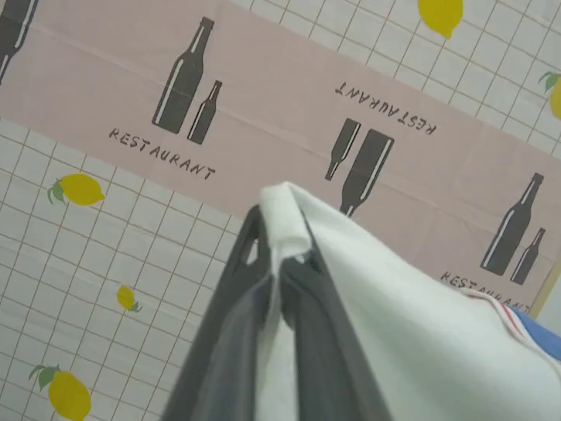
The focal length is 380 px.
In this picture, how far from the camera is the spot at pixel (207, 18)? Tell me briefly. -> The distance between the lens and the spot at pixel (207, 18) is 20.9in.
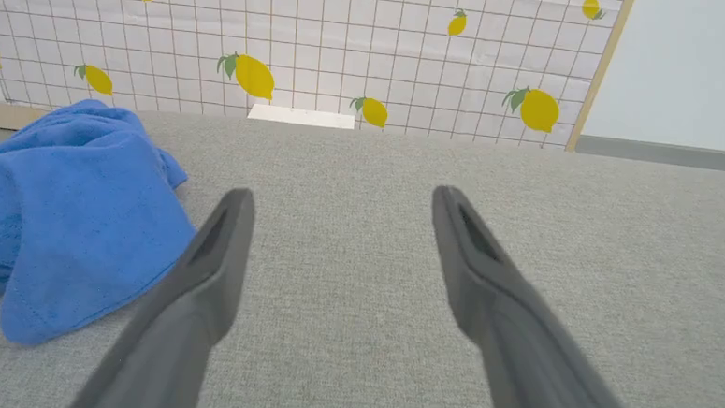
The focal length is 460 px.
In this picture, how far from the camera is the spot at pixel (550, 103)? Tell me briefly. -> The distance between the lens and the spot at pixel (550, 103) is 35.8in.
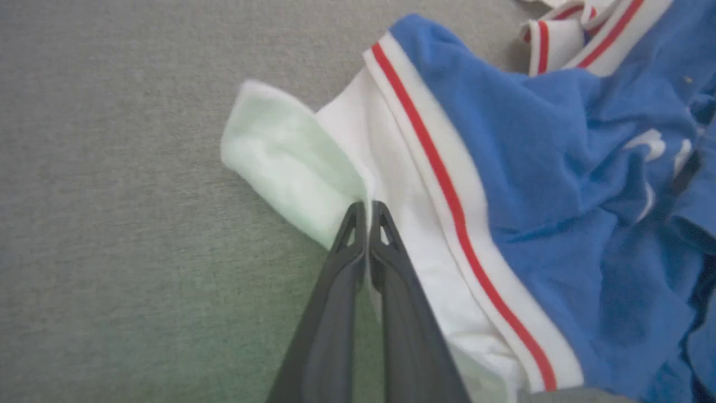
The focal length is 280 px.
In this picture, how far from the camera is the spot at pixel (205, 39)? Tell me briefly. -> The distance between the lens and the spot at pixel (205, 39) is 5.9in.
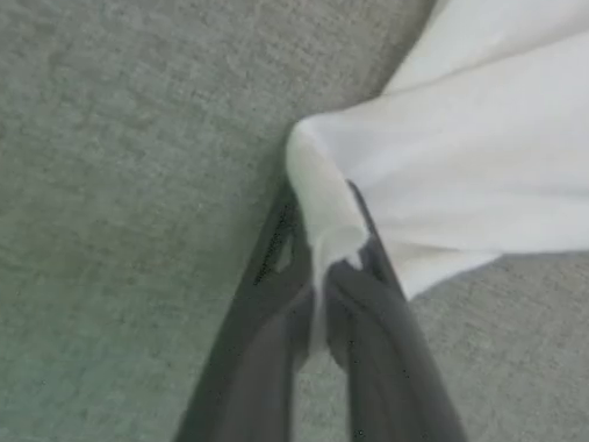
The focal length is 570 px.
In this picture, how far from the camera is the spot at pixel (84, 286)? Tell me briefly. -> The distance between the lens and the spot at pixel (84, 286) is 3.8in.
